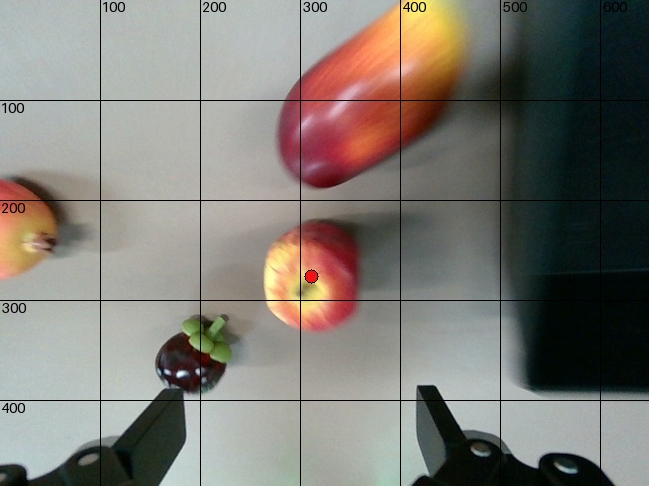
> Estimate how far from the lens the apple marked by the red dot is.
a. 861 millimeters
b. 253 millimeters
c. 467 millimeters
b. 253 millimeters
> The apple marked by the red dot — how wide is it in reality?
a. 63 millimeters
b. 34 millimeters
a. 63 millimeters
